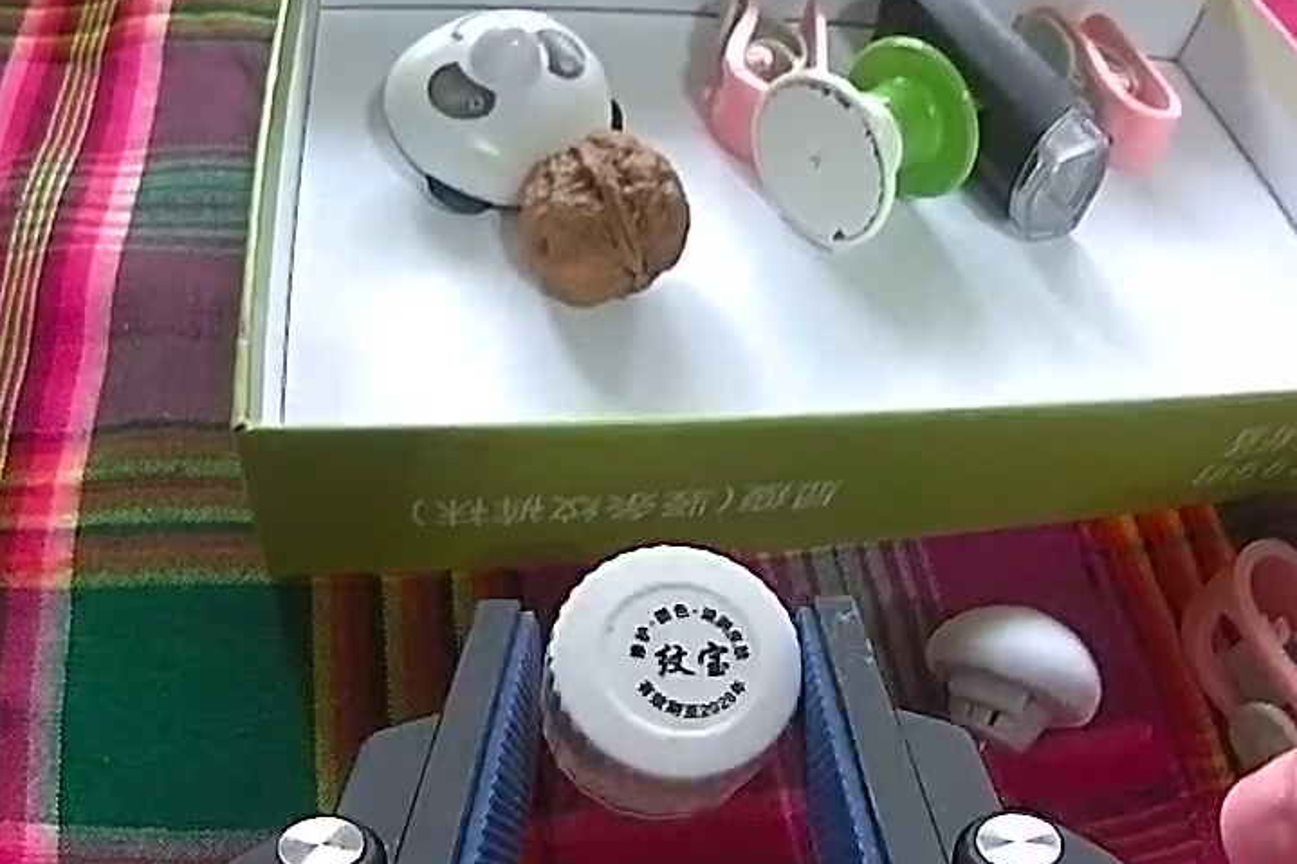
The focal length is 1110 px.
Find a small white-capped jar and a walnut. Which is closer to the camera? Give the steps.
Small white-capped jar: pixel (673, 668), depth ≈ 11.0 cm
Walnut: pixel (605, 220), depth ≈ 18.0 cm
Depths: 11.0 < 18.0
Closer: small white-capped jar
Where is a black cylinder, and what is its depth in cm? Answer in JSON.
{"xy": [998, 118], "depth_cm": 21.7}
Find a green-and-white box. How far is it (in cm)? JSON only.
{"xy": [845, 469], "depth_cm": 15.0}
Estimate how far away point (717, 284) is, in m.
0.201
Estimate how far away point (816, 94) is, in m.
0.194
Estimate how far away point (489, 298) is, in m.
0.190
